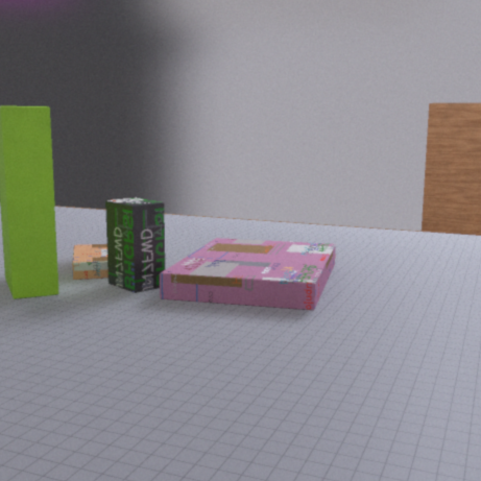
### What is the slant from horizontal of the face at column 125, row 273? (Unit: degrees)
~90°

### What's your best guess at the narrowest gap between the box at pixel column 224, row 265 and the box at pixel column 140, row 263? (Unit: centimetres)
~0.9 centimeters

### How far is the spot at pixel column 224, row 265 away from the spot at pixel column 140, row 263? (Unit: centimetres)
~7.1 centimeters

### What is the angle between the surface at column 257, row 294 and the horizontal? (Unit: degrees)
~90°

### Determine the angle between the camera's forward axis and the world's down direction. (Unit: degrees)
~79°

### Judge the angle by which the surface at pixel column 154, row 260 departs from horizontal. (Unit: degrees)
~90°

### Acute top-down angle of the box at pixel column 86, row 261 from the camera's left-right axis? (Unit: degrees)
~77°

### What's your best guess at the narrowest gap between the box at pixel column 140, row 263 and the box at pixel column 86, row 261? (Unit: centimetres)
~1.6 centimeters

